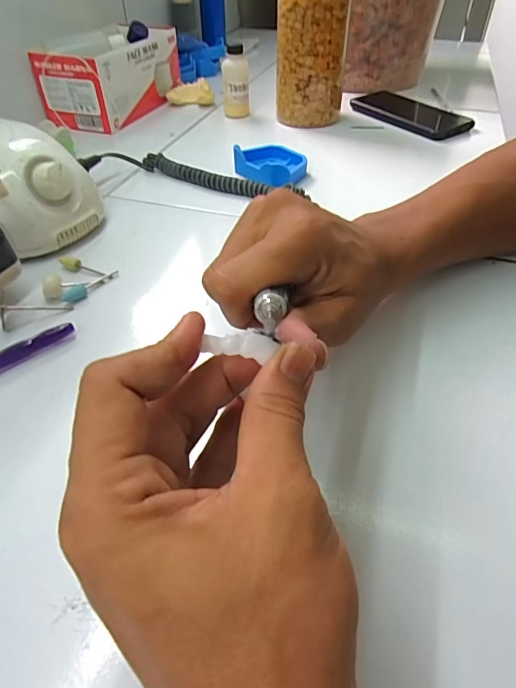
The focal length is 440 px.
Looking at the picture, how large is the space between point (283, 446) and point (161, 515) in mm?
44

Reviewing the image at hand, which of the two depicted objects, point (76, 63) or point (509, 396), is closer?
point (509, 396)

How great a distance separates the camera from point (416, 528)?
8.51 inches

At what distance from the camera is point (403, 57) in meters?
0.68

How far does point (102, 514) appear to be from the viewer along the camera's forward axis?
0.12 m

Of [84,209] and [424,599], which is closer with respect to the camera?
[424,599]

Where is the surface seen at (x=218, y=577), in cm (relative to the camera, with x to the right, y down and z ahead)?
(-1.1, 6.2, 11.6)

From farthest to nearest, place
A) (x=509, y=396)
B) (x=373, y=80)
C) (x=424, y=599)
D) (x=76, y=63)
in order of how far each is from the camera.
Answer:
(x=373, y=80) → (x=76, y=63) → (x=509, y=396) → (x=424, y=599)

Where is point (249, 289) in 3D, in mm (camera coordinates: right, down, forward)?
(-4, -26, 206)

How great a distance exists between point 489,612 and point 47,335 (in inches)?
11.28

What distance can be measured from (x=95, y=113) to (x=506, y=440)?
588mm

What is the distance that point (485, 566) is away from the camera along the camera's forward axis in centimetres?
20.1

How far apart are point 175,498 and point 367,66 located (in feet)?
2.47

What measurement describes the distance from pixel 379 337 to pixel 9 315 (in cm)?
26.2

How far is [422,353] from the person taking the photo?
289mm

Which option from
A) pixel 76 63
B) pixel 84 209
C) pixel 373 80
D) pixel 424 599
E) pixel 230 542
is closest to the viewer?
pixel 230 542

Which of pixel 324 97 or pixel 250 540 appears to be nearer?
pixel 250 540

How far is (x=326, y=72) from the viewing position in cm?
54.7

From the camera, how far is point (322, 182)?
576 millimetres

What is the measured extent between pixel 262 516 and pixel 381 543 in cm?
11.4

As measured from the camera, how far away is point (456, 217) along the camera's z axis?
0.29m

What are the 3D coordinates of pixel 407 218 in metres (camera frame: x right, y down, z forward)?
(0.099, -0.083, 0.291)

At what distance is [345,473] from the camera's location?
0.23m
